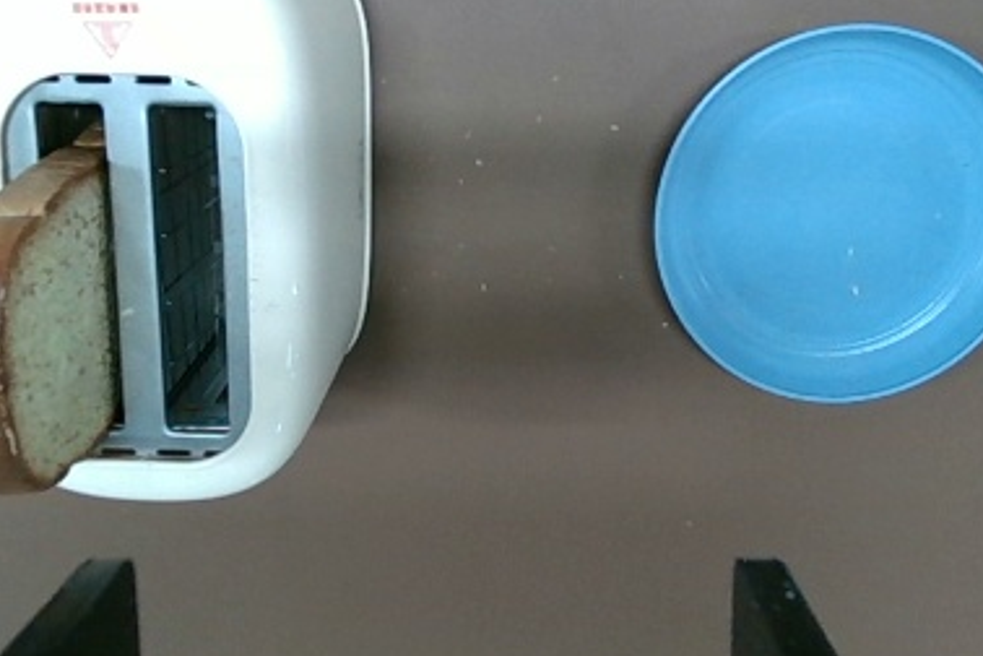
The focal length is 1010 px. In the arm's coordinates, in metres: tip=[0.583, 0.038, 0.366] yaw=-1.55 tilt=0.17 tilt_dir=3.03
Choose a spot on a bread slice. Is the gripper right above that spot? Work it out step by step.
Bread slice: at (27, 331)
Going straight down, the gripper lands at: (498, 137)
Error right in the picture ≈ -0.146 m
Error up in the picture ≈ -0.018 m
Picture right, in the arm's axes = (cos(yaw), sin(yaw)) = (cos(-1.55), sin(-1.55)) = (0.021, -1.000)
Picture up, in the arm's axes = (-sin(yaw), cos(yaw)) = (1.000, 0.021)
Move = error right × picture right + error up × picture up = -0.146 × (0.021, -1.000) + (-0.018) × (1.000, 0.021) = (-0.021, 0.146) m
Goal = tip + move = (0.583, 0.038) + (-0.021, 0.146) = (0.562, 0.184) m
Distance to move = √((-0.021)² + 0.146²) = 0.148 m
Lined up (within 0.02 m)? 0.148 ≥ 0.02, so no
